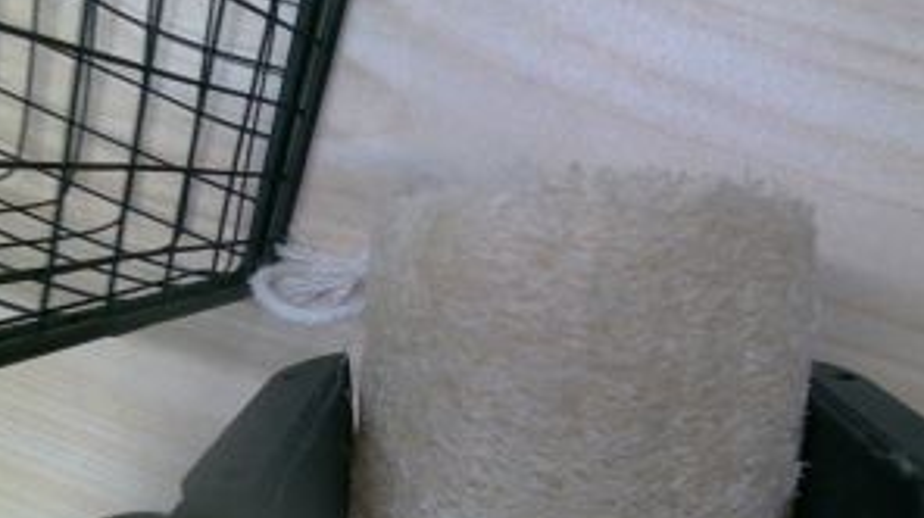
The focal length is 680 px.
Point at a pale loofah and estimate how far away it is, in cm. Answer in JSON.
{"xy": [588, 319], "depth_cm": 6.8}
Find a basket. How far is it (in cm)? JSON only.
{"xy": [79, 120], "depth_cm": 13.8}
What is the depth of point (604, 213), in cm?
6.7
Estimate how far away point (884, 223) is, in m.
0.116
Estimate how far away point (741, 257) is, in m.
0.069
